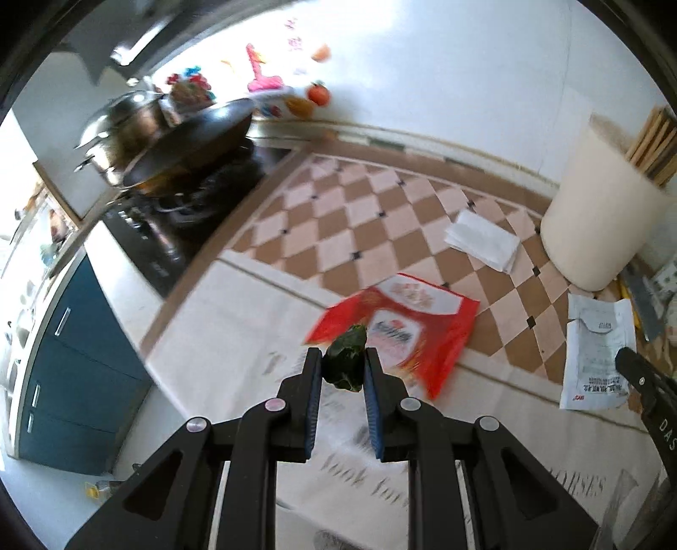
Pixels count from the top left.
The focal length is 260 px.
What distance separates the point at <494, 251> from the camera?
Somewhere near 0.307 metres.
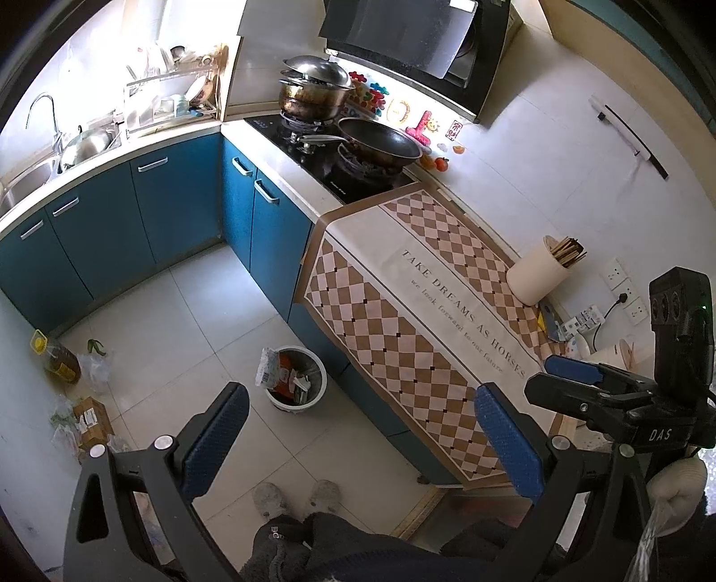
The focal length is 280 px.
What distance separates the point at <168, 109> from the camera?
Somewhere near 0.670 metres.
